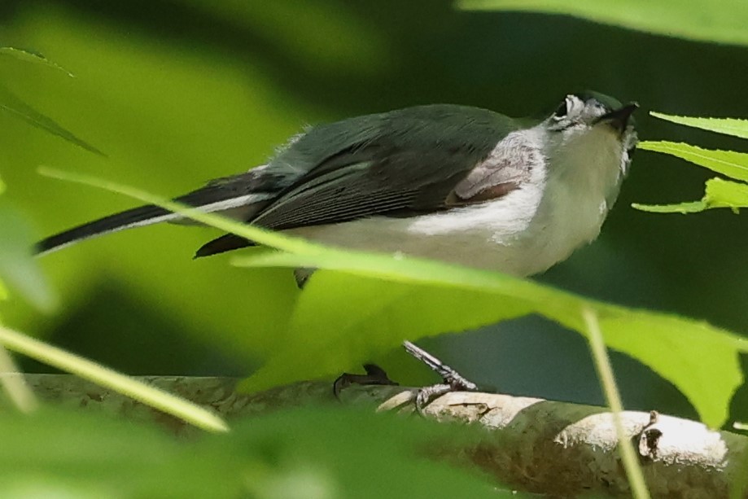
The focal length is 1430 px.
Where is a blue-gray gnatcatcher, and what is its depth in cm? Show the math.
Location: (427, 186)
Endpoints: (37, 247), (627, 169)
Apparent size = √((627 - 37)² + (247 - 169)²) = 595 px
Actual size ≈ 9.7 cm
Distance = focal length × actual size / apparent size = 1430 × 9.7 / 595 = 23.3 cm
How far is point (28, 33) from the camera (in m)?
0.21
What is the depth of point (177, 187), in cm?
21.8
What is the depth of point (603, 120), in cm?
22.9
